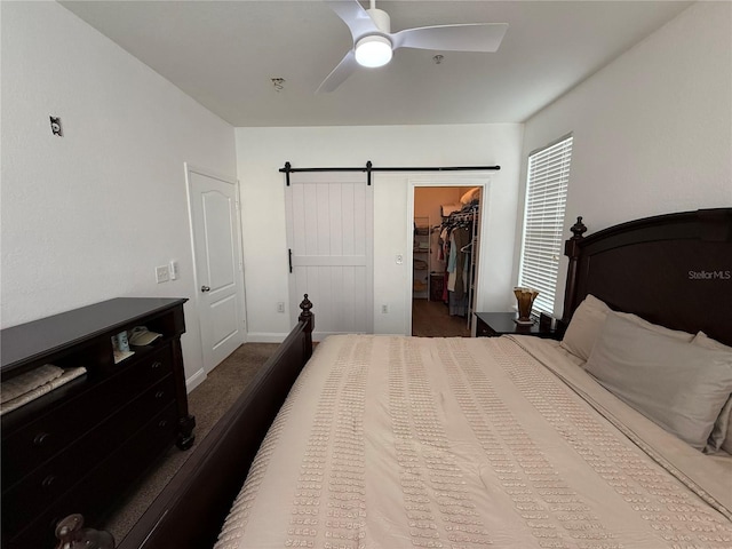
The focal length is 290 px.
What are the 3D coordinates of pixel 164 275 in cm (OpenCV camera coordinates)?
(-154, 0, 222)

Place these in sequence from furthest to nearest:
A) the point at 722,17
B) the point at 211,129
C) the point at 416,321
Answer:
the point at 416,321
the point at 211,129
the point at 722,17

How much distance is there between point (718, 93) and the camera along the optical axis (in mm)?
1297

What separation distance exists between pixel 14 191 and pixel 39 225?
6.6 inches

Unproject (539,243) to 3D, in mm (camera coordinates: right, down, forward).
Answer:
(1680, -305, 2824)

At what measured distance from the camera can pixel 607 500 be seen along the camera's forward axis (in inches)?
31.5

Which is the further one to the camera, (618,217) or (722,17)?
(618,217)

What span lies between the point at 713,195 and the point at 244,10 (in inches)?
95.7

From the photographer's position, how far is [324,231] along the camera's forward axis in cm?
346

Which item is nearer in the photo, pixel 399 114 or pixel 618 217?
pixel 618 217

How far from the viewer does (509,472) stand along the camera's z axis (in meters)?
0.90

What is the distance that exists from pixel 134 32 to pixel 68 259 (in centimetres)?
135

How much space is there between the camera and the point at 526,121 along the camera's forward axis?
3.06 meters

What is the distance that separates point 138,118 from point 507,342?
291 cm

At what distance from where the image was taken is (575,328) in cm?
178

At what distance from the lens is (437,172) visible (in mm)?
3262

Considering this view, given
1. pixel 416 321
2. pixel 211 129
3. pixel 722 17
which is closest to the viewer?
pixel 722 17

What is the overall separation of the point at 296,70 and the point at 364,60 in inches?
38.8

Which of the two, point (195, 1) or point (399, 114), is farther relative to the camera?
point (399, 114)

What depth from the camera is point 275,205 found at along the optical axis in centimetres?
344

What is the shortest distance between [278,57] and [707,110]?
233cm

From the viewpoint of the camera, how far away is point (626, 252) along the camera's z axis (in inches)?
66.2

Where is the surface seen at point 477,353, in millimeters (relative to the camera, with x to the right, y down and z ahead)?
(658, 469, 1718)
